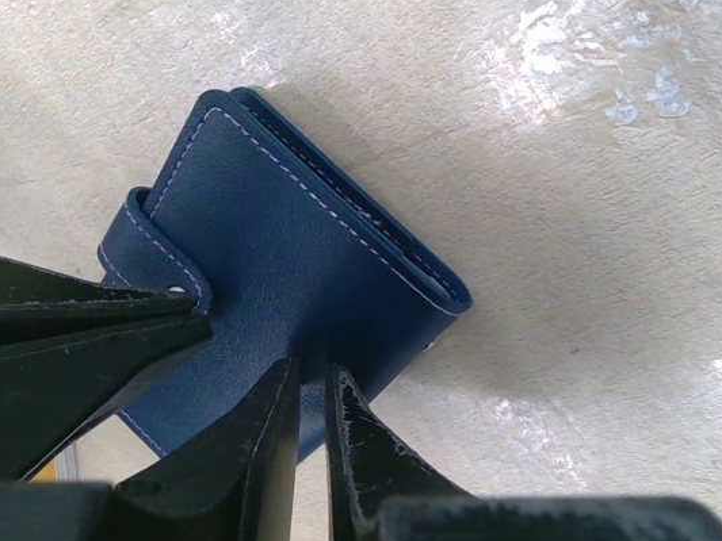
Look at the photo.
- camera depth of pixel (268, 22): 14 centimeters
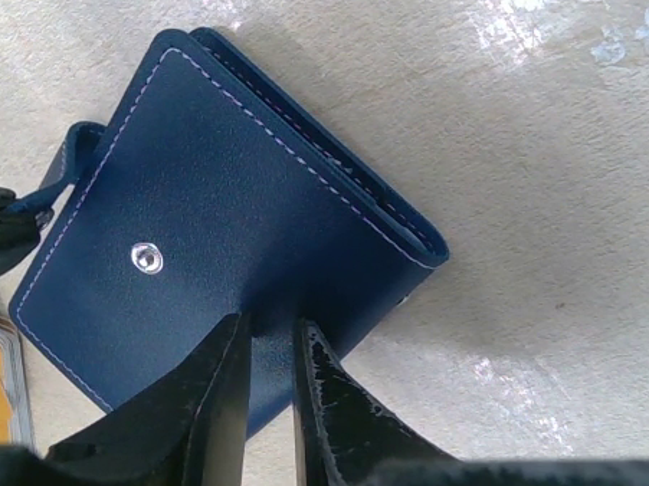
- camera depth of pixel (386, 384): 16 centimeters
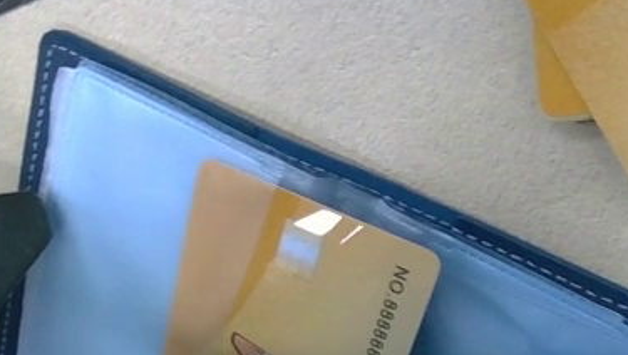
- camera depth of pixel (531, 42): 13 centimeters
